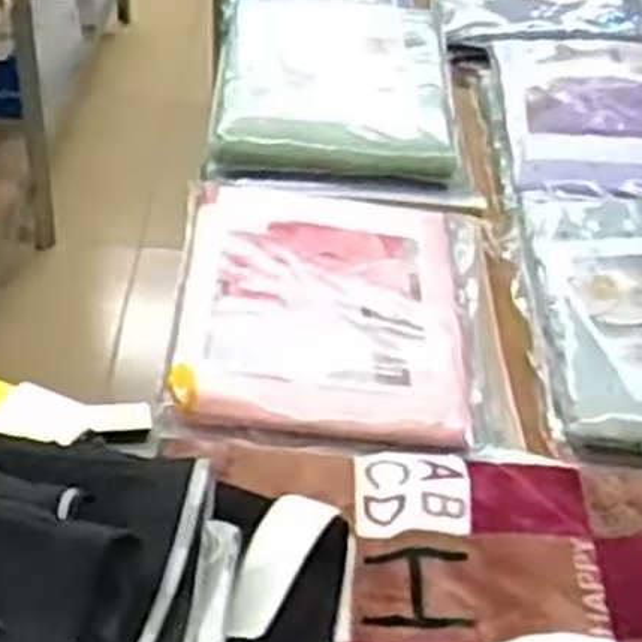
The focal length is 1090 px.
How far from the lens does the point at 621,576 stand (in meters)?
0.661

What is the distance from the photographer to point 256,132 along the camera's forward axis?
1.233m

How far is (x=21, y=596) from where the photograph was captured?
18.87 inches

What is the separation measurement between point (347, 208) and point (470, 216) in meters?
0.172

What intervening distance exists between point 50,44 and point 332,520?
6.660ft

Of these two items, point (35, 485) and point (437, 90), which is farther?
point (437, 90)

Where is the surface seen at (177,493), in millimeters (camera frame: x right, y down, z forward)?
(-70, 84, 536)

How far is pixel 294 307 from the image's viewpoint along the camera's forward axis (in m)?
1.011

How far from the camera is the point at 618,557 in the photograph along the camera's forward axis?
2.216 ft

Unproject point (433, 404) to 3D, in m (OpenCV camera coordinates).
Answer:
(0.097, 0.072, 0.938)

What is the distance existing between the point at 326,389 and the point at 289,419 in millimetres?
48

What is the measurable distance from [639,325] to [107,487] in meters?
0.646

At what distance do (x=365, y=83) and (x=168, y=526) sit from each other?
3.091 ft

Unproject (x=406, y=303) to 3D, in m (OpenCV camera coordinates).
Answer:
(0.082, -0.017, 1.047)

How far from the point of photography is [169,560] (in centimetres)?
52.1

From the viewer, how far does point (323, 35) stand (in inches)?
56.51

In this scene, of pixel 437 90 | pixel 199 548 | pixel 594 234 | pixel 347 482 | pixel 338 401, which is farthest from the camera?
pixel 437 90

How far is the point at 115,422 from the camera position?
732 millimetres

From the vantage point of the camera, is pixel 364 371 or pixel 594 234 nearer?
pixel 364 371

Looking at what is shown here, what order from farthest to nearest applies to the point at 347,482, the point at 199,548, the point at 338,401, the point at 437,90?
the point at 437,90, the point at 338,401, the point at 347,482, the point at 199,548

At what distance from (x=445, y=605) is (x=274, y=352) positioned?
0.363m

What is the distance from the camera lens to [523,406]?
1.045 meters

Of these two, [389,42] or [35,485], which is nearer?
[35,485]
